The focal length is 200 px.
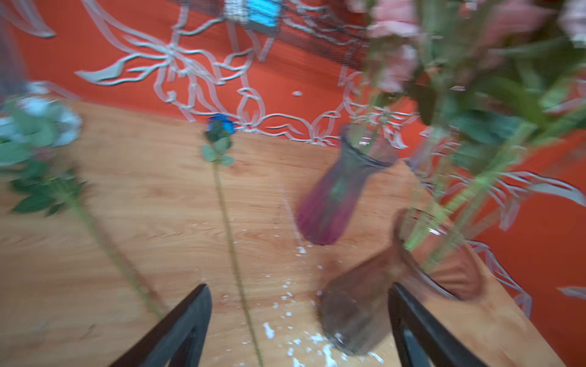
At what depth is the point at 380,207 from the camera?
0.595m

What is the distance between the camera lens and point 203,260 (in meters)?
0.332

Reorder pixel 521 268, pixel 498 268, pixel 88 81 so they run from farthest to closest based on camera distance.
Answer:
1. pixel 498 268
2. pixel 521 268
3. pixel 88 81

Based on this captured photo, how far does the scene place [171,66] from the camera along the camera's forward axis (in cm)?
49.2

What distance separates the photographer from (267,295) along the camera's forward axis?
0.330 meters

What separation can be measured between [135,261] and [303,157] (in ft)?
1.516

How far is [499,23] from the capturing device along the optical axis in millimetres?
171

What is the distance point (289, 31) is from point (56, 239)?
557mm

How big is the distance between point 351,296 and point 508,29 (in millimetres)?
305

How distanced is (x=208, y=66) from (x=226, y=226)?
376mm

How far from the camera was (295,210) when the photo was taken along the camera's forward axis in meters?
0.474

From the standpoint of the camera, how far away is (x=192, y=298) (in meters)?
0.084

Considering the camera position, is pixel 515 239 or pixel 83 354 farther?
pixel 515 239

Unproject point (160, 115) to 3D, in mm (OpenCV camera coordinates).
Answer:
(-361, -153, 543)

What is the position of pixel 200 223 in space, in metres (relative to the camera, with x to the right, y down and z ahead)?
(-0.174, 0.079, 0.374)

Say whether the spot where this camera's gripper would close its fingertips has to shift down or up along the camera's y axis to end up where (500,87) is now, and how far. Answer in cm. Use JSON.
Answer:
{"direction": "up", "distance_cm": 12.3}

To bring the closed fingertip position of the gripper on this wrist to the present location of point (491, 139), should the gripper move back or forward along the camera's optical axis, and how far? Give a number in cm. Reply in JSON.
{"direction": "forward", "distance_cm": 9.9}

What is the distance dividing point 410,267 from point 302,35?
517 mm

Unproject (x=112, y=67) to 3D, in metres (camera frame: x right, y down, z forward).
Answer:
(-0.415, -0.232, 0.461)

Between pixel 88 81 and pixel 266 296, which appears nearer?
pixel 266 296

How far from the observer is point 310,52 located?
21.36 inches

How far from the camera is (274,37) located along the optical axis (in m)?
0.503

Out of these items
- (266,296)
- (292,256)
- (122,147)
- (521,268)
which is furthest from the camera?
(521,268)

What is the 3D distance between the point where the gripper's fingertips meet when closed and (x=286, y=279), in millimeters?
289

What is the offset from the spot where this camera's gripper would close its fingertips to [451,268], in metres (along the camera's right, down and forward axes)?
(0.173, 0.045, 0.134)

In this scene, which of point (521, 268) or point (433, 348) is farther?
point (521, 268)

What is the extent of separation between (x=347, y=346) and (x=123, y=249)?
35.3 cm
